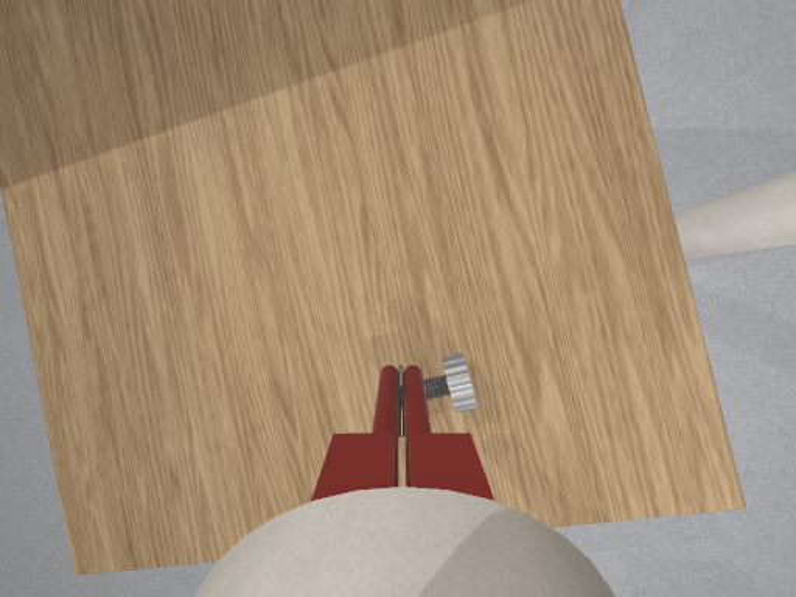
How far forward of the tool tip is the bolt, along the tool axis? around 6.4 cm
Which is in closer range of the fingertips, the spot at (x=98, y=367) or the spot at (x=317, y=114)? the spot at (x=317, y=114)
Would the gripper still be short of the spot at (x=92, y=279) after advancing 30 cm in the direction it points? (Y/N) N
how much sideways and how much vertical for the gripper to target the bolt 4.5 cm to the right; 3.7 cm down
How far must the arm move sideways so the gripper is aligned with the spot at (x=92, y=279)? 35.9 cm to the left
Up or down relative to the camera picture to get the arm pointing at the spot at (x=92, y=279)? up
